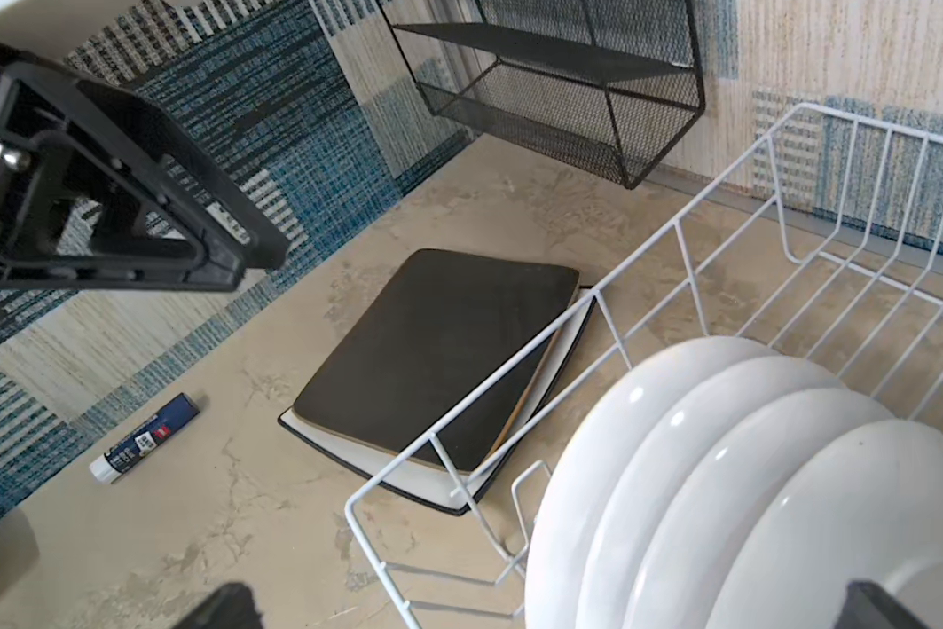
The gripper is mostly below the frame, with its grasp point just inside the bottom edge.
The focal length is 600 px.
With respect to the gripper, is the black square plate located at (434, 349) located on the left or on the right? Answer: For the black square plate located at (434, 349), it's left.
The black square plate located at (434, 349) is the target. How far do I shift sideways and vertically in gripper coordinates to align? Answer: Aligning the claw with the black square plate located at (434, 349) in the gripper's frame takes 95 millimeters left and 195 millimeters down.
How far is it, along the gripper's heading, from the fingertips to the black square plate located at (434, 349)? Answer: About 382 millimeters, forward only.
